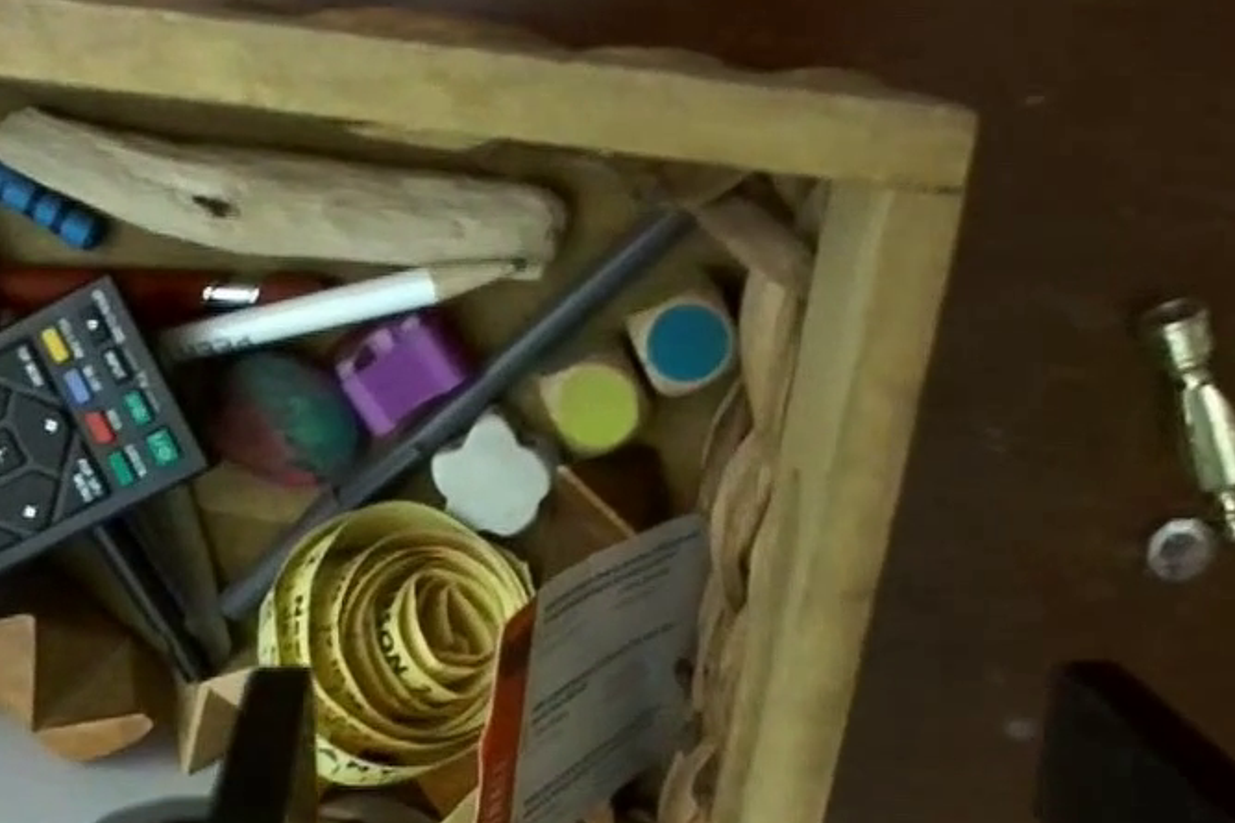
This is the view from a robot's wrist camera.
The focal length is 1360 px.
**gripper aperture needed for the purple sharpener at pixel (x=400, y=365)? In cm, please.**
To fit around the purple sharpener at pixel (x=400, y=365), the fingers should spread 2.6cm.

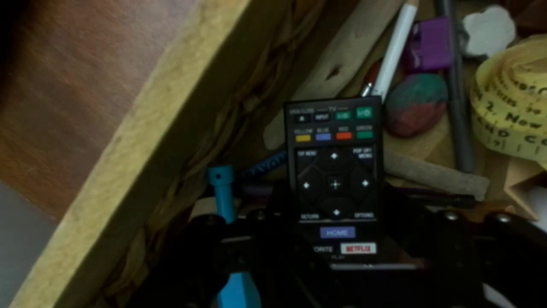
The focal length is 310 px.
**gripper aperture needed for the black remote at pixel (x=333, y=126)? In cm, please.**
To fit around the black remote at pixel (x=333, y=126), the fingers should spread 4.5cm.

